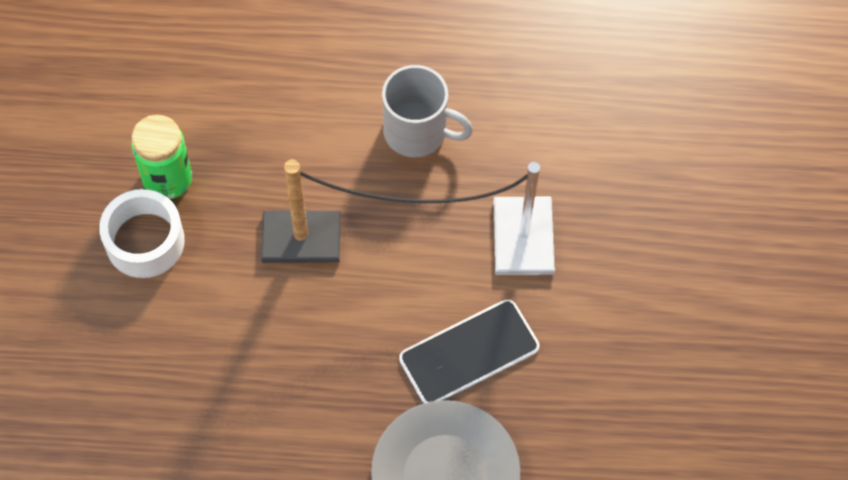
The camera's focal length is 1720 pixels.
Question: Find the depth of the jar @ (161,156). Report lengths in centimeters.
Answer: 201

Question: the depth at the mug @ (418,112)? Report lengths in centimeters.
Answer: 216

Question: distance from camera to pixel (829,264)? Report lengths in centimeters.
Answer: 208

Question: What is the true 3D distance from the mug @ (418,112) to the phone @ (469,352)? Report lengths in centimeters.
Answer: 33

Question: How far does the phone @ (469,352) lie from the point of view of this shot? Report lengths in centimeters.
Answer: 202

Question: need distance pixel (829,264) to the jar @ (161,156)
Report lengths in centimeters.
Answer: 81

